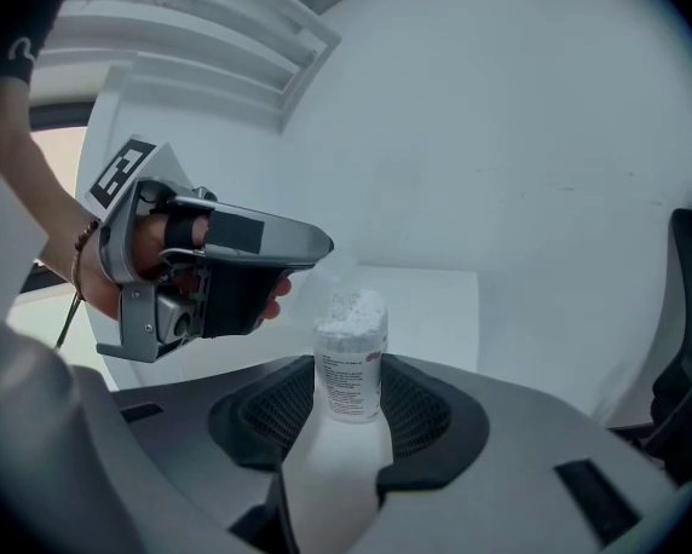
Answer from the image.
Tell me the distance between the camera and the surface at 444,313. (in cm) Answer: 28.3
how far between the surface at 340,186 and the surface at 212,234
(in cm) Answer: 77.0
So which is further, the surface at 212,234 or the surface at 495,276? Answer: surface at 495,276
